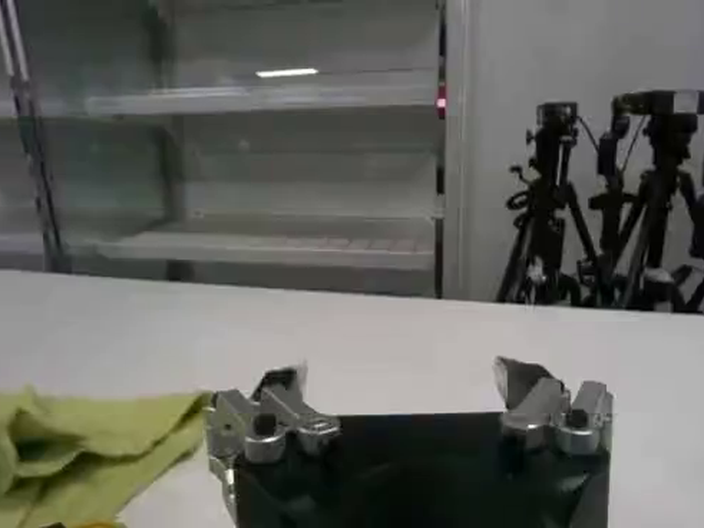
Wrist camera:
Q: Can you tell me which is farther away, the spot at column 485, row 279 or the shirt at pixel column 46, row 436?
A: The spot at column 485, row 279
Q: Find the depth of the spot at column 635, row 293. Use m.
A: 1.06 m
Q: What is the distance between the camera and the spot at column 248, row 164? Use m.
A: 1.54 m
